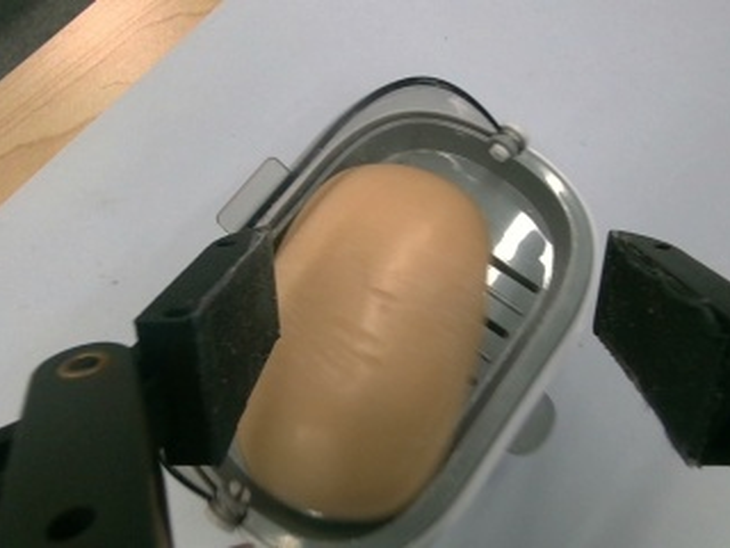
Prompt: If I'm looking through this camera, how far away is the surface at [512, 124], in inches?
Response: 7.6

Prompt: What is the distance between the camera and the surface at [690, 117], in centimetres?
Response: 18.7

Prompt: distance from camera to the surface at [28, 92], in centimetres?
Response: 22.8

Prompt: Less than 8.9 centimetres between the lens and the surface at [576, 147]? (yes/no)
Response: No.

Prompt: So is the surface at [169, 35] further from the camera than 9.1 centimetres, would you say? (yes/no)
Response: Yes.

